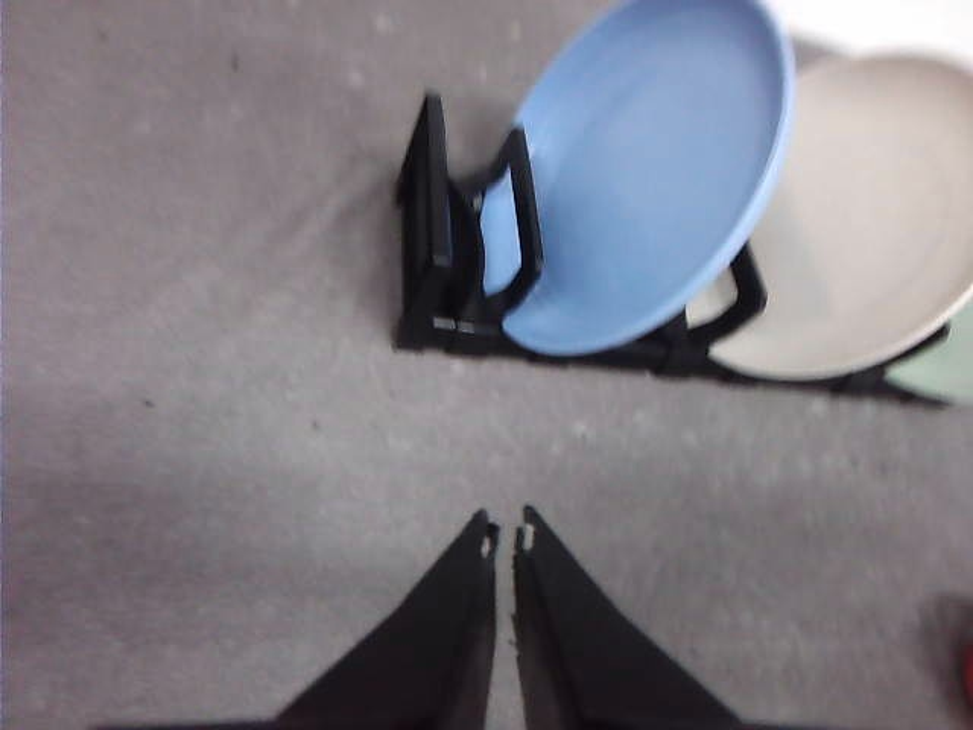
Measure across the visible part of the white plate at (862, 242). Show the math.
True size ≈ 18.7 cm
Edges: (825, 377), (925, 58)
Apparent size = √((925 - 825)² + (377 - 58)²) = 334 px
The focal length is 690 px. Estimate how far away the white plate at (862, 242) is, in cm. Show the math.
Depth = focal length × true size / apparent size = 690 × 18.7 / 334 = 38.6 cm
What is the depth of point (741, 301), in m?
0.400
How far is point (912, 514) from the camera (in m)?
0.448
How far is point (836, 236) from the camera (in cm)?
41.4
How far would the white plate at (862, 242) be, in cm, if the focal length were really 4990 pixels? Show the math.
Depth = focal length × true size / apparent size = 4990 × 18.7 / 334 = 279.4 cm
